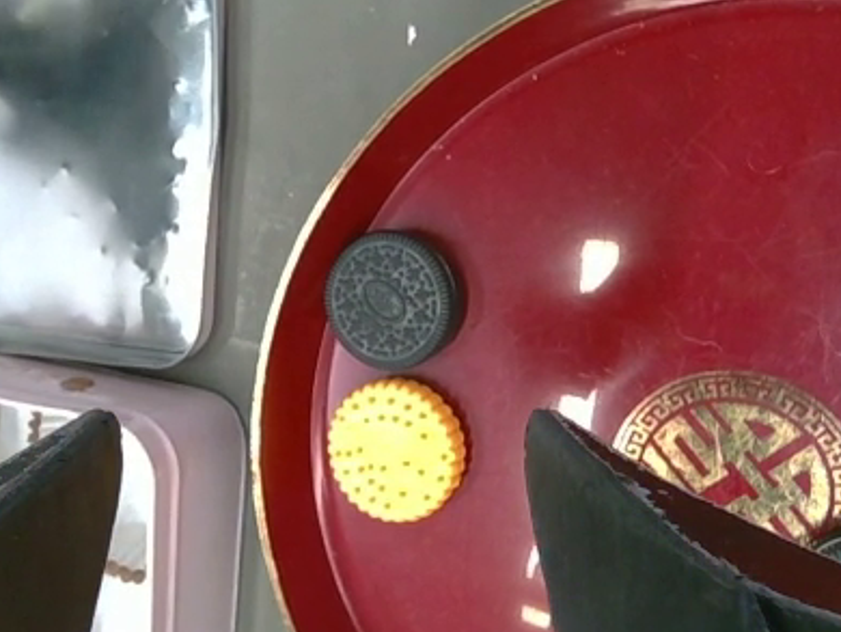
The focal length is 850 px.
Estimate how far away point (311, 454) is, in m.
0.305
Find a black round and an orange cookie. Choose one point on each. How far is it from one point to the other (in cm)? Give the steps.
Black round: at (393, 290), depth ≈ 27.3 cm
Orange cookie: at (397, 451), depth ≈ 28.0 cm
Offset across the image ≈ 5.3 cm
Depth offset = 28.0 - 27.3 = 0.7 cm
Straight-line distance = √(offset across the image² + depth offset²) = √(5.3² + 0.7²) = 5.3 cm
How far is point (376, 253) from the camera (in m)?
0.274
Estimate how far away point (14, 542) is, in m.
0.098
